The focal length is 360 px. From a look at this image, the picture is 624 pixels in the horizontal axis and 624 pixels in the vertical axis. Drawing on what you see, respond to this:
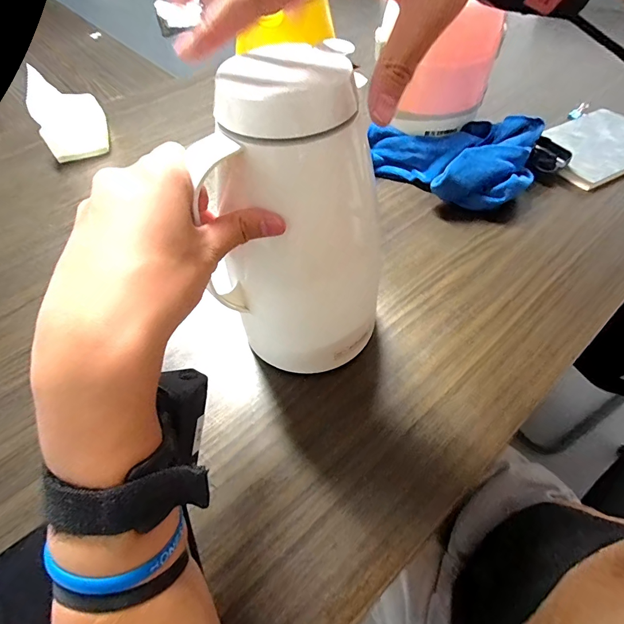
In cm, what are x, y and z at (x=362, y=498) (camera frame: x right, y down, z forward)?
(4.5, 16.4, 31.5)

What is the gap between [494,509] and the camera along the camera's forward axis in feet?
1.606

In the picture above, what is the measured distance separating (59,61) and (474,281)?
1171 millimetres

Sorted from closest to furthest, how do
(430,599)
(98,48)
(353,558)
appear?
(353,558) < (430,599) < (98,48)

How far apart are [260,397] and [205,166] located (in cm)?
23.9

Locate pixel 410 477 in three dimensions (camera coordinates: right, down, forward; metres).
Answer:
(0.089, 0.150, 0.324)

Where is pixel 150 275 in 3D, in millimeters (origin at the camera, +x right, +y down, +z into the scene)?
(-75, -17, 166)

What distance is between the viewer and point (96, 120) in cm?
68.8

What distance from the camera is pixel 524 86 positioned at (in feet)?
2.182

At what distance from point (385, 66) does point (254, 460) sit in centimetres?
32.4

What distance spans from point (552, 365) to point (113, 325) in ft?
1.361

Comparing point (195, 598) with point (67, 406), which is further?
point (195, 598)

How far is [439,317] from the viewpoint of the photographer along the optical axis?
1.381 ft

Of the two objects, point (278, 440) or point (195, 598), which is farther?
point (278, 440)

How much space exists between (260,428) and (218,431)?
0.139 ft

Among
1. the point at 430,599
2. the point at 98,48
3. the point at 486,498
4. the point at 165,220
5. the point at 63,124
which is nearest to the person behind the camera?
the point at 165,220

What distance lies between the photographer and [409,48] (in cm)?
18.8

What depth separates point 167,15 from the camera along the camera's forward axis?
39.62 inches

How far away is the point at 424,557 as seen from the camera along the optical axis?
452 millimetres

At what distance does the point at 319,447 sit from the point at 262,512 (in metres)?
0.073

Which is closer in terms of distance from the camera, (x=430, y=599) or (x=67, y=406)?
(x=67, y=406)

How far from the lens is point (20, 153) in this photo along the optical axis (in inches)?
25.58

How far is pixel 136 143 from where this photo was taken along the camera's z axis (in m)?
0.694
